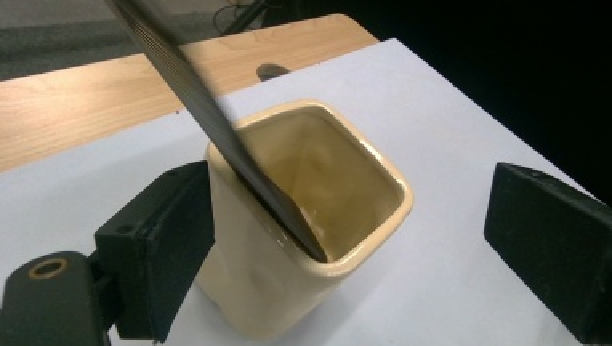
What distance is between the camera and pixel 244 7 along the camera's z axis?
1788 millimetres

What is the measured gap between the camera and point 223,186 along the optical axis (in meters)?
0.14

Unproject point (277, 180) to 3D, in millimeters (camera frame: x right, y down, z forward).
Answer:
(-18, 5, 228)

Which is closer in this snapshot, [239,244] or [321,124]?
[239,244]

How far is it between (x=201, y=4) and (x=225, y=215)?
1.77 metres

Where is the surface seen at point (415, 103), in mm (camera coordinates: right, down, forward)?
(146, -93, 459)

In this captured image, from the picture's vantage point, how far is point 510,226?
91 millimetres

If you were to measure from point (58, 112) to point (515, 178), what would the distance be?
32.6 centimetres

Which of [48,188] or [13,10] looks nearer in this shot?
[48,188]

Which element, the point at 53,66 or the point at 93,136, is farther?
the point at 53,66

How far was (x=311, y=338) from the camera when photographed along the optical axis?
22.5 cm

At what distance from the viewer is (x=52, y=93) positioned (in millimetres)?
294

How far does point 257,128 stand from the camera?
0.567 feet

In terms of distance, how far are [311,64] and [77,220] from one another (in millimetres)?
333

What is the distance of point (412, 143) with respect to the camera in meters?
0.40

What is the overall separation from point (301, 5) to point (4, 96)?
138.8cm

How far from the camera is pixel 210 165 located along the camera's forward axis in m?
0.14
